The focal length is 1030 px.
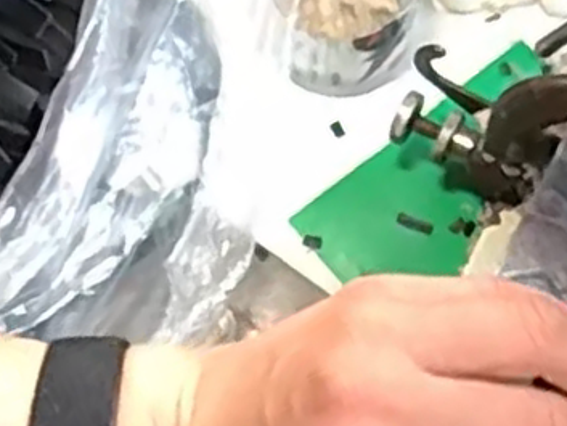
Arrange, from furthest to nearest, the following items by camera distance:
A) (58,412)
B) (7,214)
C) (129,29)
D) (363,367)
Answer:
(129,29)
(7,214)
(58,412)
(363,367)

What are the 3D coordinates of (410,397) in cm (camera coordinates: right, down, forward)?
(2.8, 4.1, 22.9)

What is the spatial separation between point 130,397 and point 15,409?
0.030 metres

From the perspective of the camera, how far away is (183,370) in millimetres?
278

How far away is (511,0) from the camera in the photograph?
0.499 m

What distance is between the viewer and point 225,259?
409 mm

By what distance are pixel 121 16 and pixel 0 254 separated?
11.4 cm

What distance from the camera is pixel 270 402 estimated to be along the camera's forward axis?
0.247m

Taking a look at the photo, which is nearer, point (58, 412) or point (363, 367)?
point (363, 367)

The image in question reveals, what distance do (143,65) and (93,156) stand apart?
0.051 meters

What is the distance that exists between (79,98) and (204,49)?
7.0 centimetres

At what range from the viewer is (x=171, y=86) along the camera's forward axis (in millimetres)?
435

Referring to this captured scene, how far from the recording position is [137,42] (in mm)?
430

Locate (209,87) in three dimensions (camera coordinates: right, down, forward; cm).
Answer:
(-3.2, -5.4, 44.3)

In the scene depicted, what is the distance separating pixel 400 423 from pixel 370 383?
1.1cm

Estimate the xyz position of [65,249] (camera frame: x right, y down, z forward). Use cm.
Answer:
(-8.3, 1.4, 39.1)

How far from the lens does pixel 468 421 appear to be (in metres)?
0.229

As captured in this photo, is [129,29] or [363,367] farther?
[129,29]

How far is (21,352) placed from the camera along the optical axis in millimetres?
283

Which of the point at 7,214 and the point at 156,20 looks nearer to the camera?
the point at 7,214

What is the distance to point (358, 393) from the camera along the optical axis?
0.230 metres

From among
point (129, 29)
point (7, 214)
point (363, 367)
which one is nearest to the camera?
point (363, 367)

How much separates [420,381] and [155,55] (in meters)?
0.244
